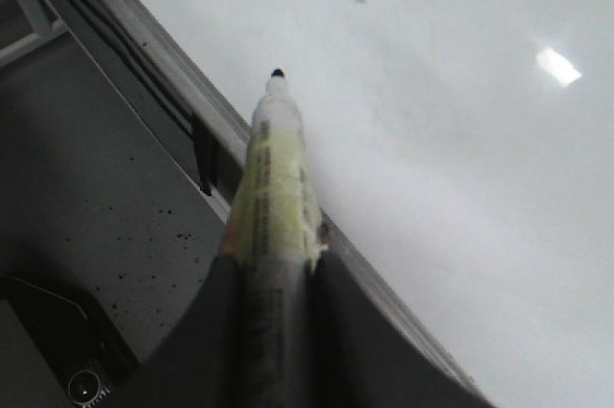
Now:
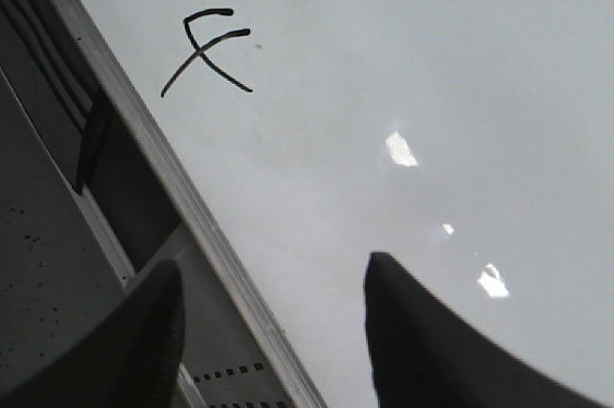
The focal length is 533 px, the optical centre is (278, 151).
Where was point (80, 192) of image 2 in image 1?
[209, 193]
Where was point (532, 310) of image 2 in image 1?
out of view
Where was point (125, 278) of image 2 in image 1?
hidden
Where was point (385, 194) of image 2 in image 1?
[596, 178]
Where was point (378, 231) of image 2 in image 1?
[594, 234]
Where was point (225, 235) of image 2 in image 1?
[365, 257]
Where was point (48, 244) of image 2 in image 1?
[199, 240]
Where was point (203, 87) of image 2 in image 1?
[299, 72]
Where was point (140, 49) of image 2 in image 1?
[214, 40]
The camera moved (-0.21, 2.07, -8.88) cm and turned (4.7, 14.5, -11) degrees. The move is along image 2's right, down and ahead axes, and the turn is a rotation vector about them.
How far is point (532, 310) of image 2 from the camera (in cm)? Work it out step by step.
Same point in image 1: out of view, so can't triangulate
Depth by eye ≈ 29.4 cm
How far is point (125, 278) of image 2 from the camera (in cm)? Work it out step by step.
Same point in image 1: hidden, so can't triangulate
Depth by eye ≈ 71.8 cm
